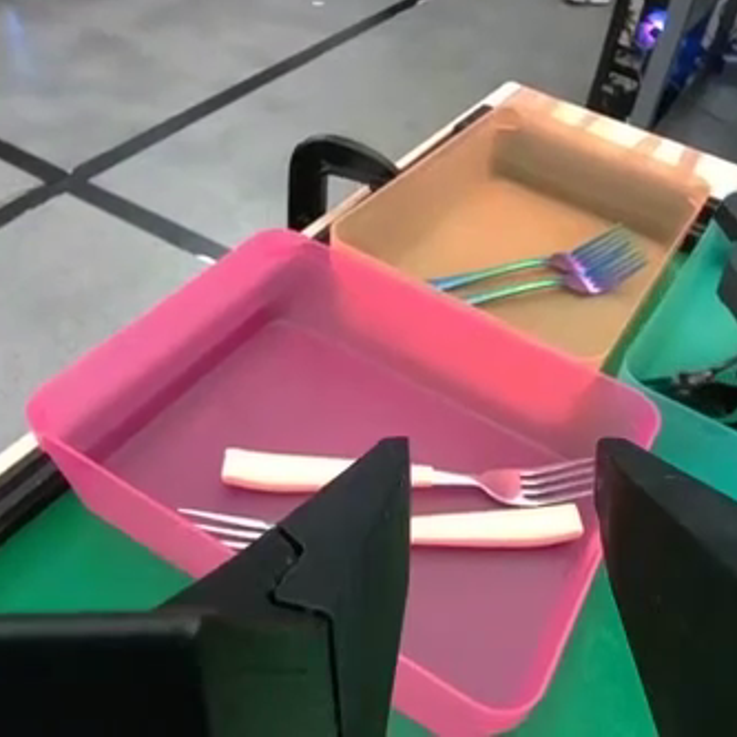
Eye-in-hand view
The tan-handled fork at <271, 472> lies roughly 0.282 metres from the fingertips.
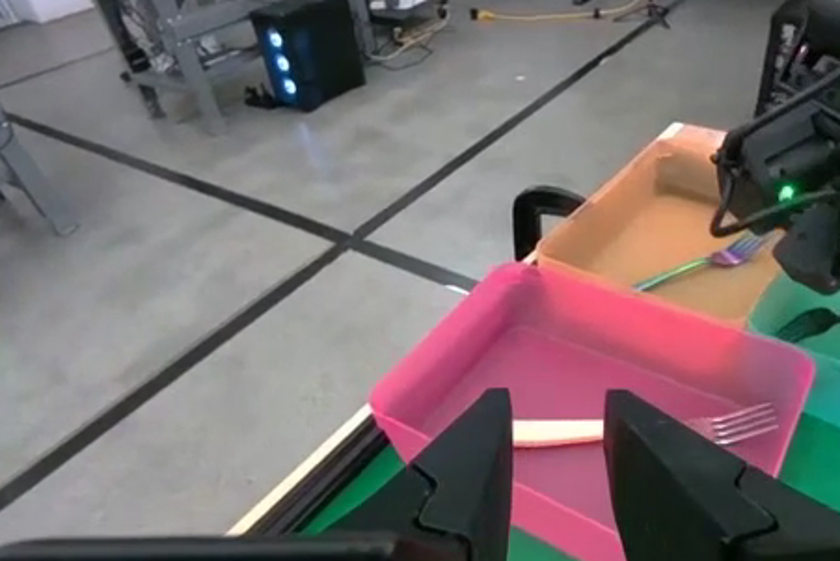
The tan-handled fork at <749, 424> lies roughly 0.372 metres from the fingertips.
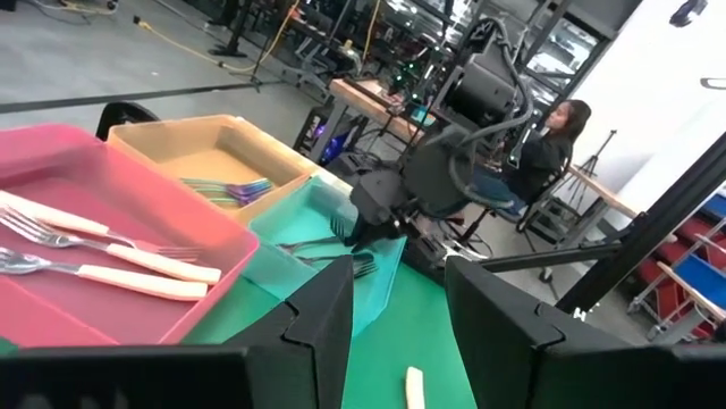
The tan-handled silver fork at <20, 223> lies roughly 0.400 metres from the fingertips.
